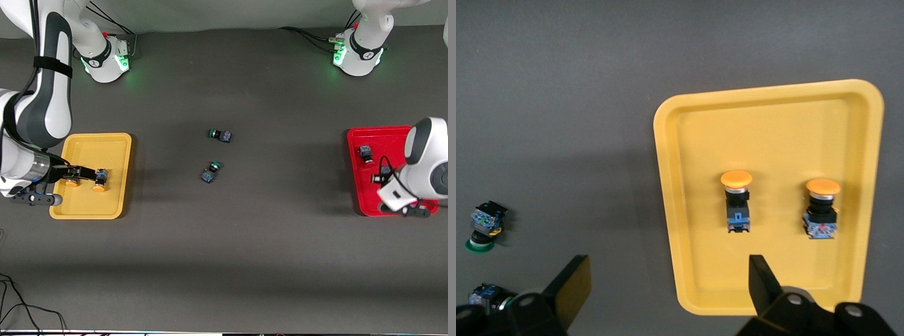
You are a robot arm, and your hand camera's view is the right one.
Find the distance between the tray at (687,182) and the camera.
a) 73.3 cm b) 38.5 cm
b
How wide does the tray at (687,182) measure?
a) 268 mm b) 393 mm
a
